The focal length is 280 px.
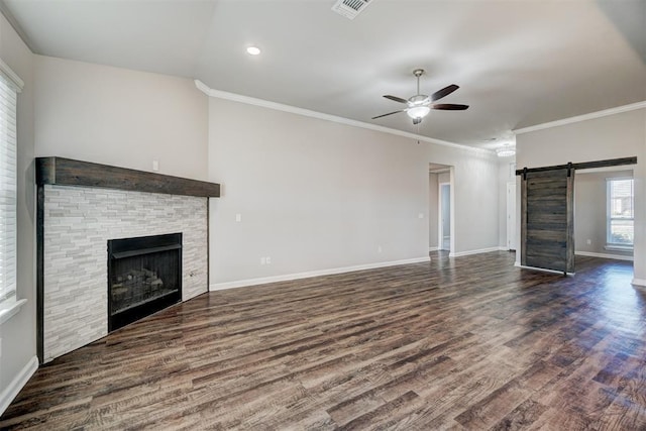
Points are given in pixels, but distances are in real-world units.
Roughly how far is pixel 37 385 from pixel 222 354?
127cm

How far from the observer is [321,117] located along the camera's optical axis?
539 centimetres

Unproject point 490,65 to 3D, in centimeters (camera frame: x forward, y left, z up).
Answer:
(351, -210, 189)

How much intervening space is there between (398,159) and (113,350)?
19.7 ft

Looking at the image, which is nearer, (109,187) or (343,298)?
(109,187)

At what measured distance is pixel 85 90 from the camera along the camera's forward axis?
2.87 meters

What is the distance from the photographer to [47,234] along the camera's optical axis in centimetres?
241

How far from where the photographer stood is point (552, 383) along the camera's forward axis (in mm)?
2068

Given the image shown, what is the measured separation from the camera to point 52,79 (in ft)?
8.58

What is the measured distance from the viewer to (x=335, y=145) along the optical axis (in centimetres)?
561

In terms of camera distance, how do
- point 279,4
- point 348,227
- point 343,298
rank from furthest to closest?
point 348,227, point 343,298, point 279,4

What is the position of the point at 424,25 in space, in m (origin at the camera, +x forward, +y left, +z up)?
(2.77, -1.01, 1.89)

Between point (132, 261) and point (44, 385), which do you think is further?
point (132, 261)

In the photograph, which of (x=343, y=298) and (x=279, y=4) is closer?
(x=279, y=4)

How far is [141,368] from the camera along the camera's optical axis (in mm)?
2246

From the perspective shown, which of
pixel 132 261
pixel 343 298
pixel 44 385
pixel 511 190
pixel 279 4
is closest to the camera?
pixel 44 385

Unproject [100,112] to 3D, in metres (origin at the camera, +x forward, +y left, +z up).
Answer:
(2.97, 2.37, 1.10)

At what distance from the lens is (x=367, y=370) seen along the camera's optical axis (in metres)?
2.21

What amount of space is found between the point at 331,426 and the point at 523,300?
3.63 meters

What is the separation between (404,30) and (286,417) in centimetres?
349

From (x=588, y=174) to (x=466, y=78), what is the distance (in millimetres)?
6520

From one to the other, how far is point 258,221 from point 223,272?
38.9 inches

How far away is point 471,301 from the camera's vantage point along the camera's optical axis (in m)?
3.90
